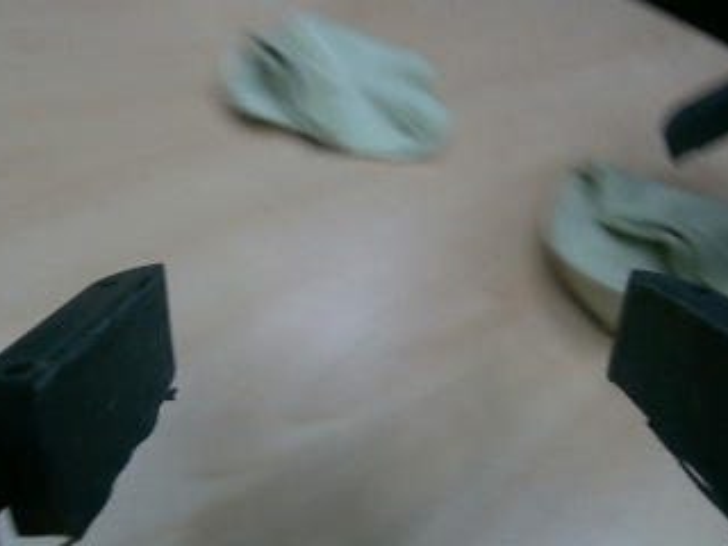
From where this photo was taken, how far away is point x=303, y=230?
About 18.7cm from the camera.
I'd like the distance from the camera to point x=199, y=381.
Roughly 13.8cm from the viewpoint.
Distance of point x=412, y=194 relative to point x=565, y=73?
I'd say 20.3cm.
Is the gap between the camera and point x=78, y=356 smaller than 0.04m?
no
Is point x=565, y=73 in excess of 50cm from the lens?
no
